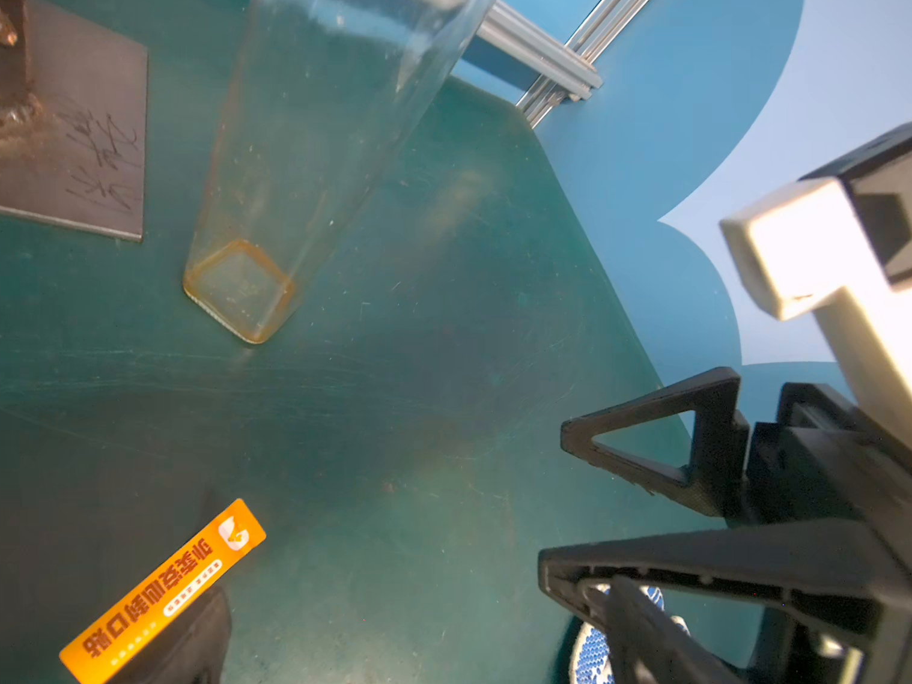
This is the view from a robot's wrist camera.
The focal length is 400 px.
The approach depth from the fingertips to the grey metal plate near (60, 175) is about fifteen centimetres.
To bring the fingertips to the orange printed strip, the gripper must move eleven centimetres left, six centimetres down and two centimetres forward.
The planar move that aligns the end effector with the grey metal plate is seventeen centimetres left and seven centimetres up.
